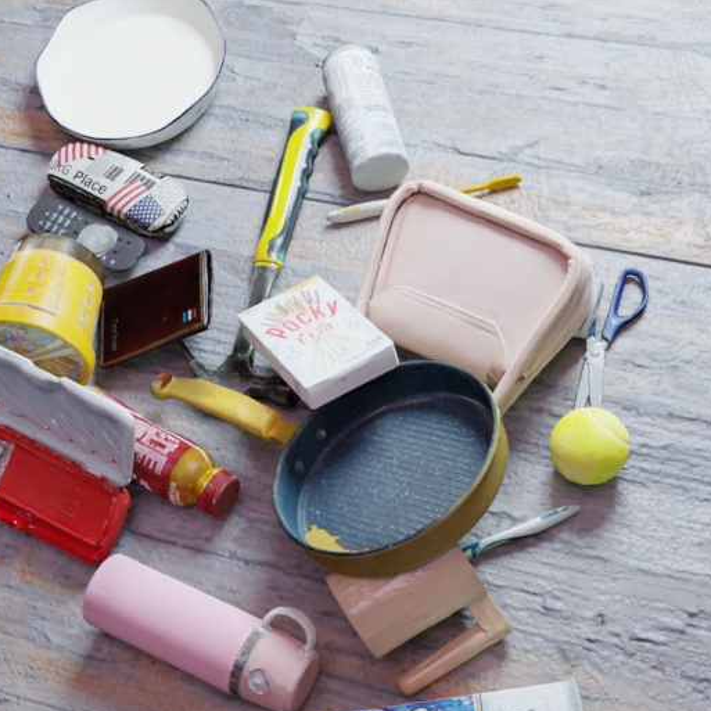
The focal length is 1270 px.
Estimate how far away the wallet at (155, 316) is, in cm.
119.7
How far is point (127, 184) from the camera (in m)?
1.26
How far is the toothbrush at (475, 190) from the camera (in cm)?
122.6
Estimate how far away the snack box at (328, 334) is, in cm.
109.8
